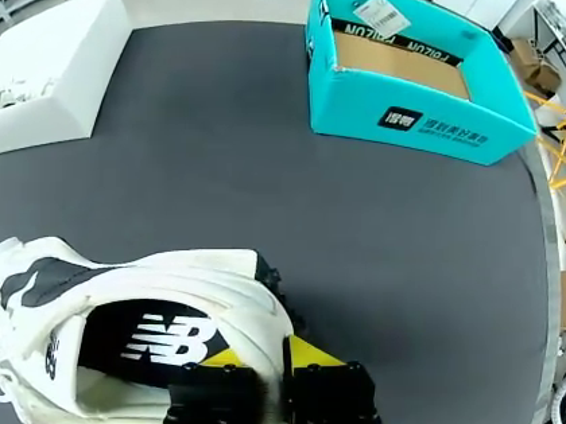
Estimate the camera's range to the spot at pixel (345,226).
~16.3 inches
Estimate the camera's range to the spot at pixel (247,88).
~18.3 inches
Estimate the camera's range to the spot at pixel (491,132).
~14.8 inches
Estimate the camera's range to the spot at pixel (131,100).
~17.2 inches
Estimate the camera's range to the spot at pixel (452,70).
~21.7 inches
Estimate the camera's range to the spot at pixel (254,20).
~20.6 inches
